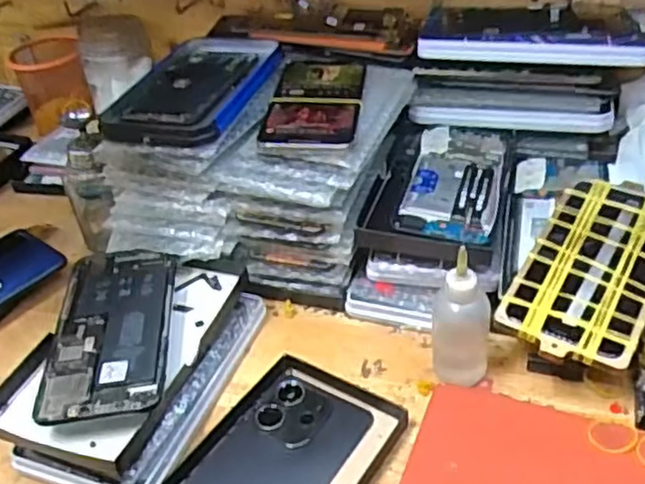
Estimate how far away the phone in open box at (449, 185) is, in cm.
54.5
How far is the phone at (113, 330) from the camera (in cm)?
45.4
